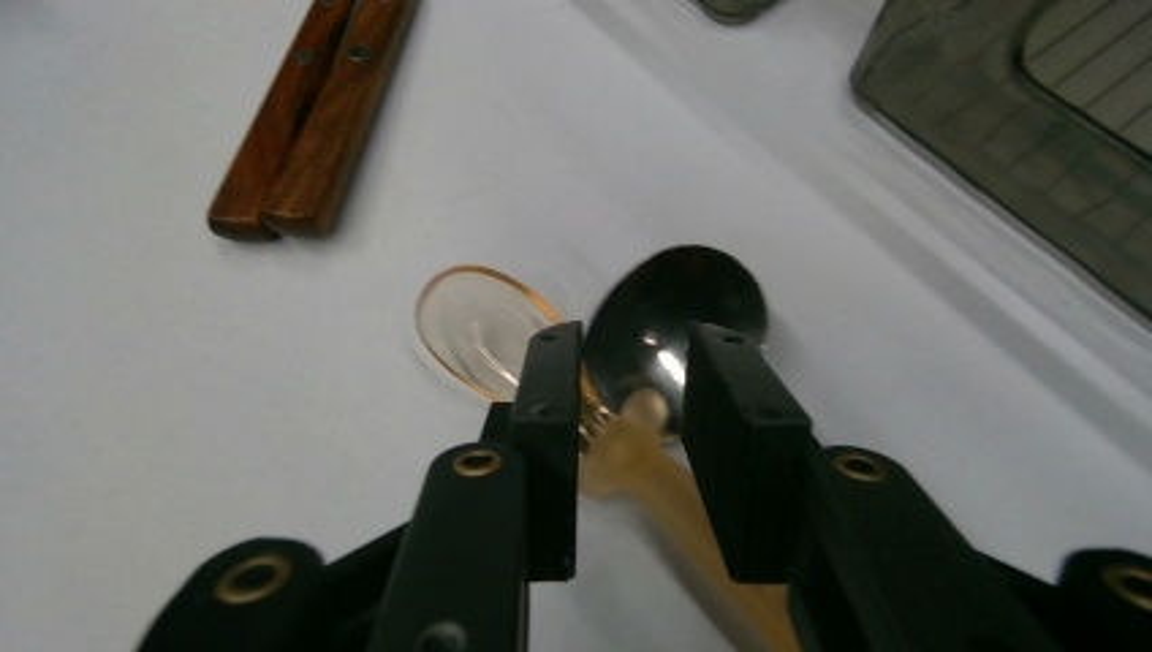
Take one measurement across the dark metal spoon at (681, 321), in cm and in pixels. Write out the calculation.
True size ≈ 3.7 cm
Edge pixels: (605, 405), (737, 260)
Size in pixels = sqrt((737 - 605)^2 + (405 - 260)^2) = 196 px
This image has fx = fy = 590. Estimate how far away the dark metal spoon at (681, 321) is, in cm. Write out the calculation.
Distance = focal length * true size / size in pixels = 590 * 3.7 / 196 = 11.1 cm
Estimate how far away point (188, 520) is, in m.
0.130
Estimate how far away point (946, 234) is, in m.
0.150
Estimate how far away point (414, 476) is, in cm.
13.1
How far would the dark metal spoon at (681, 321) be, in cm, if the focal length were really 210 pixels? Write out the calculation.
Distance = focal length * true size / size in pixels = 210 * 3.7 / 196 = 4.0 cm
